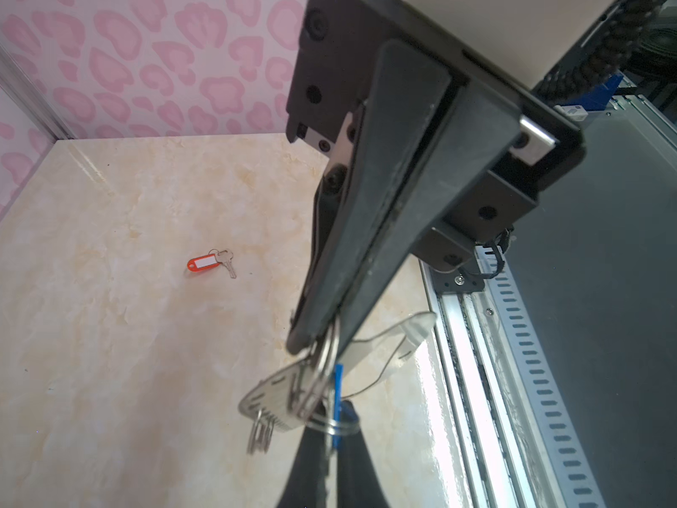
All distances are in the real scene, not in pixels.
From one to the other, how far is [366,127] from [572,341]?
453 millimetres

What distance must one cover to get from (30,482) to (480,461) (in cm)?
49.0

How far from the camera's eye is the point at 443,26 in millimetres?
83

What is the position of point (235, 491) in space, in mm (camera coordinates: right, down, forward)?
(-108, 234, 297)

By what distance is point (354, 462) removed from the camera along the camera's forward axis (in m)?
0.07

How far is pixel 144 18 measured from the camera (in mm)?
479

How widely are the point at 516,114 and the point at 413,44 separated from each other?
0.113ft

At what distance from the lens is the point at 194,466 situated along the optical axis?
307 mm

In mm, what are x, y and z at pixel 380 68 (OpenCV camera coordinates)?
(11, -47, 77)

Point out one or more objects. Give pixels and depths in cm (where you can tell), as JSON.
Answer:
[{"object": "blurred keyring", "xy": [323, 364]}, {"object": "blue tag", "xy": [337, 386], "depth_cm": 8.4}]

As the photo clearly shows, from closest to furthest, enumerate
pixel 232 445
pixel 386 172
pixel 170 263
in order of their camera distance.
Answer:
pixel 386 172 → pixel 232 445 → pixel 170 263

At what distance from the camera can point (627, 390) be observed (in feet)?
1.17

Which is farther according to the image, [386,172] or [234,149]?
[234,149]

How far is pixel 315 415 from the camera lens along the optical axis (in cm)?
8.2

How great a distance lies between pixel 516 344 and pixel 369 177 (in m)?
0.40

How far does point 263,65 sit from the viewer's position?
55.8 centimetres

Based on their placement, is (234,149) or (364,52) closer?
(364,52)

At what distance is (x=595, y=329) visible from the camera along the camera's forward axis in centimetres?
39.4
